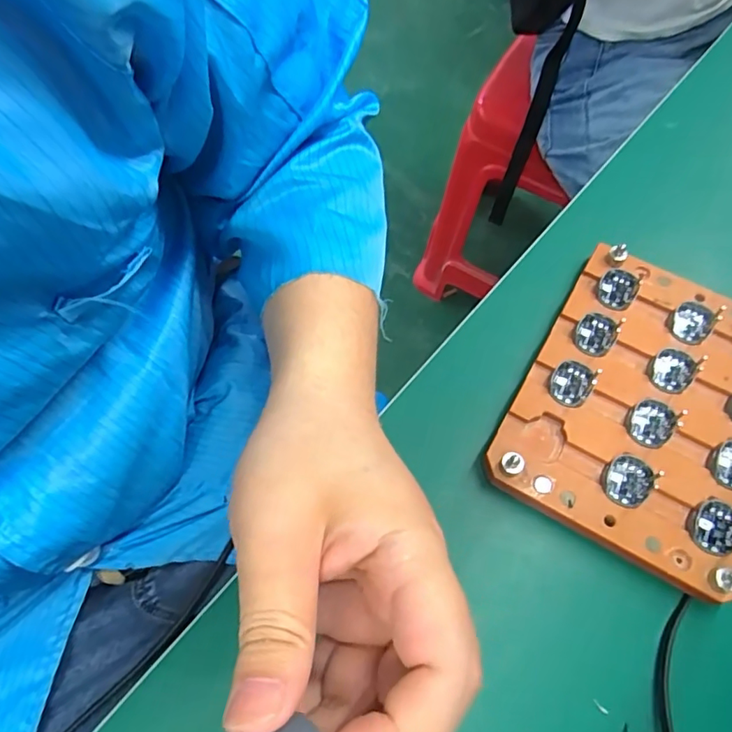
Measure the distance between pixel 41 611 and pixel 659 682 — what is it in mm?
386

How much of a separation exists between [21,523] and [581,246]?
1.265ft

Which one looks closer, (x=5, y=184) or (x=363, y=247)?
(x=5, y=184)

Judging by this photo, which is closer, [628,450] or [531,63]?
[628,450]

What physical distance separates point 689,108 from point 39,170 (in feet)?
1.523

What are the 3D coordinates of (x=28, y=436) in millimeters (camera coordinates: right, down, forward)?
(-181, 39, 288)

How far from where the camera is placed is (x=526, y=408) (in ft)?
1.004

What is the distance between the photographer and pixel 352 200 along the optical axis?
0.901 feet

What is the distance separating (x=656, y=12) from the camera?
0.574 meters

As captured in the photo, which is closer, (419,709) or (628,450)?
(419,709)

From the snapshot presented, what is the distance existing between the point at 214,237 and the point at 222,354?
0.092 m

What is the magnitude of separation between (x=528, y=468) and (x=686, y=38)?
0.592 meters

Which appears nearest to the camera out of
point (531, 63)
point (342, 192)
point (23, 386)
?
point (23, 386)

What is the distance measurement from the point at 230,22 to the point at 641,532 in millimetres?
305

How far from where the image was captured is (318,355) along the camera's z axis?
0.701 ft

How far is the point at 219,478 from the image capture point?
370 millimetres

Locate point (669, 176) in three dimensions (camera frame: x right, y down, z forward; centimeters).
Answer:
(23.7, -14.7, 39.9)

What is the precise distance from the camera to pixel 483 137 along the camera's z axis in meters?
0.821

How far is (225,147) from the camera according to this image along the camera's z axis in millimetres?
245

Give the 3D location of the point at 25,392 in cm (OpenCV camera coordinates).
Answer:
(-14.7, 1.2, 23.5)

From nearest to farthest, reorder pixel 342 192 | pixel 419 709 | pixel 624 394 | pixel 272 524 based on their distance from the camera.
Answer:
pixel 419 709
pixel 272 524
pixel 342 192
pixel 624 394

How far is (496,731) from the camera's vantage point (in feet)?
0.827

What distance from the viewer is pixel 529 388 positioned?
12.37 inches
